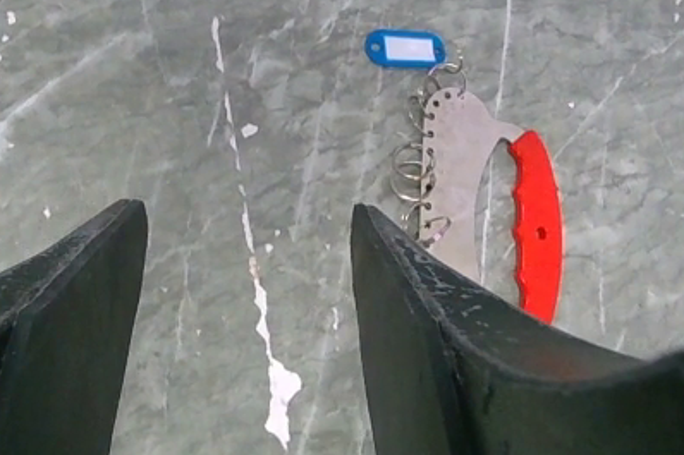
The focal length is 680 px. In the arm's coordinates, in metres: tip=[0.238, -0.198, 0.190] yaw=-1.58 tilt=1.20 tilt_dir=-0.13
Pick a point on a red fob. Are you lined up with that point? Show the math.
Red fob: pixel (535, 227)
Spot straight below the gripper: (166, 290)
Gap right in the image: about 0.201 m
Gap up in the image: about 0.040 m
Image right, in the arm's axes = (cos(yaw), sin(yaw)) = (cos(-1.58), sin(-1.58)) = (-0.009, -1.000)
Image up, in the arm's axes = (-sin(yaw), cos(yaw)) = (1.000, -0.009)
Move = gap right * image right + gap up * image up = 0.201 * (-0.009, -1.000) + 0.040 * (1.000, -0.009) = (0.038, -0.201) m
New position = tip + move = (0.238, -0.198) + (0.038, -0.201) = (0.276, -0.399) m
Distance to move = sqrt(0.038^2 + (-0.201)^2) = 0.205 m
Lined up (within 0.02 m)? 0.205 >= 0.02, so no
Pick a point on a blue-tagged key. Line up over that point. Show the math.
Blue-tagged key: pixel (403, 47)
Spot straight below the gripper: (166, 290)
Gap right in the image: about 0.124 m
Gap up in the image: about 0.138 m
Image right, in the arm's axes = (cos(yaw), sin(yaw)) = (cos(-1.58), sin(-1.58)) = (-0.009, -1.000)
Image up, in the arm's axes = (-sin(yaw), cos(yaw)) = (1.000, -0.009)
Move = gap right * image right + gap up * image up = 0.124 * (-0.009, -1.000) + 0.138 * (1.000, -0.009) = (0.137, -0.125) m
New position = tip + move = (0.238, -0.198) + (0.137, -0.125) = (0.375, -0.323) m
Distance to move = sqrt(0.137^2 + (-0.125)^2) = 0.185 m
Lined up already (within 0.02 m)? 0.185 >= 0.02, so no
